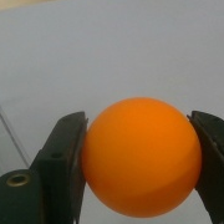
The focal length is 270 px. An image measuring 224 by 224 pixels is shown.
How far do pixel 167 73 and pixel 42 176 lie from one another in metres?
0.269

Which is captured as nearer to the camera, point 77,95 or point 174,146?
point 174,146

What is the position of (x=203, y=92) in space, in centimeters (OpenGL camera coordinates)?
(10.6, 2.2, -31.4)

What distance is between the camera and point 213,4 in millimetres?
447

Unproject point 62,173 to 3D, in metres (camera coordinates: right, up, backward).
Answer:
(-0.013, -0.016, -0.071)

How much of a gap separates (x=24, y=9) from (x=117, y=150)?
12.20 inches

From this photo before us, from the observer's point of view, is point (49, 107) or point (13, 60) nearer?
point (49, 107)

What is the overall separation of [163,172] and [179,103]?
0.779ft

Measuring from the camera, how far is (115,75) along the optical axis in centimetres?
29.8

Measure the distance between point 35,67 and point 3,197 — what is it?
9.13 inches

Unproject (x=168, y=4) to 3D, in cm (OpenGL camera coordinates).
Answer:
(8.6, 16.4, -41.4)

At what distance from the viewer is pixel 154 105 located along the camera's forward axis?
0.077 metres

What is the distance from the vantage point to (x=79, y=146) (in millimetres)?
84

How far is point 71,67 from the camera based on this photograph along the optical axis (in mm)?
290

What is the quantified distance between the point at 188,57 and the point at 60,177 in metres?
0.310

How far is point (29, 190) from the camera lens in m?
0.064

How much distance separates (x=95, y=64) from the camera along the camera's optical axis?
0.301 meters

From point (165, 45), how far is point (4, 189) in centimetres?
31.9

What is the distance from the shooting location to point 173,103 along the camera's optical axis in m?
0.292

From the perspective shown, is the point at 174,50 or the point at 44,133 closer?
the point at 44,133

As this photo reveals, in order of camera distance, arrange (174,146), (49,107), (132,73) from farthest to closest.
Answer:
(132,73)
(49,107)
(174,146)

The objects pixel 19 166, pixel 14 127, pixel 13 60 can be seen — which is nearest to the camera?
pixel 19 166

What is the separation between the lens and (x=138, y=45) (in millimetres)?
338
